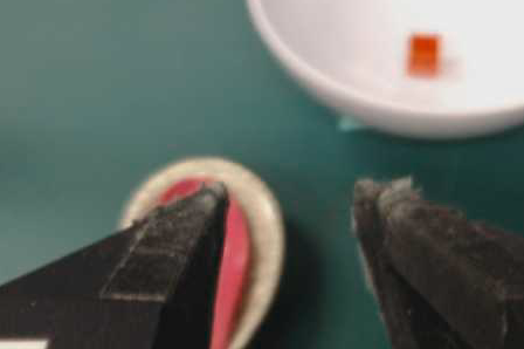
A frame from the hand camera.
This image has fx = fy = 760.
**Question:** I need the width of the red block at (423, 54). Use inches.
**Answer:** 0.5 inches

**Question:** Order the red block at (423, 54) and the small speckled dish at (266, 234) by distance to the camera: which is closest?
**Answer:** the small speckled dish

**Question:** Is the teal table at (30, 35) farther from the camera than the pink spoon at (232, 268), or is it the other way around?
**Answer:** the teal table

